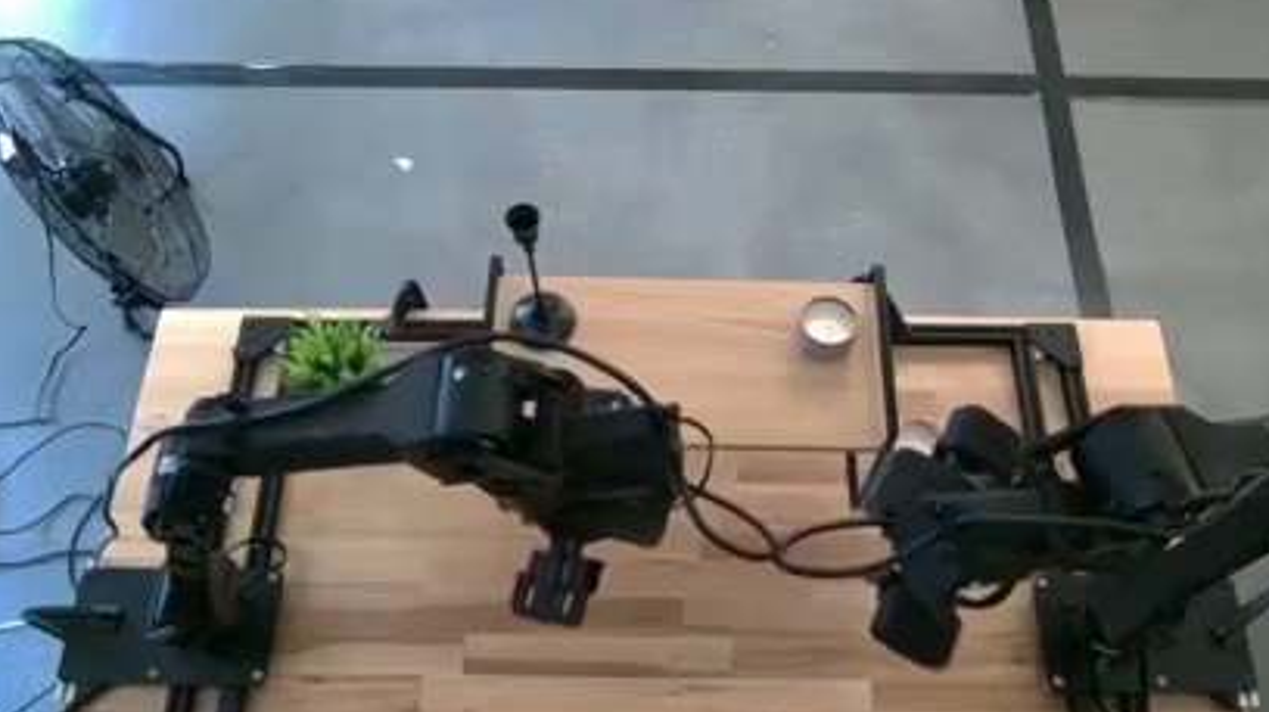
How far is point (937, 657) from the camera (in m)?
0.68
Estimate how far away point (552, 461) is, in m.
0.60
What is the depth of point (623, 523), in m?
0.69
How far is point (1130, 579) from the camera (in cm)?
88.9
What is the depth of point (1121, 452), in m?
0.55
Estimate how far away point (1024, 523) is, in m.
0.56
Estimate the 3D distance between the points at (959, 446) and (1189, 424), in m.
0.17
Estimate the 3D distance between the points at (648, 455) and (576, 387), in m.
0.17
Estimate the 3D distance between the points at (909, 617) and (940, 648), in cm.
3.4
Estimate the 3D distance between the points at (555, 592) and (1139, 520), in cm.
38.2
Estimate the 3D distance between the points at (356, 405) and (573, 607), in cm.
21.6
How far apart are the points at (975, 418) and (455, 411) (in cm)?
37.7
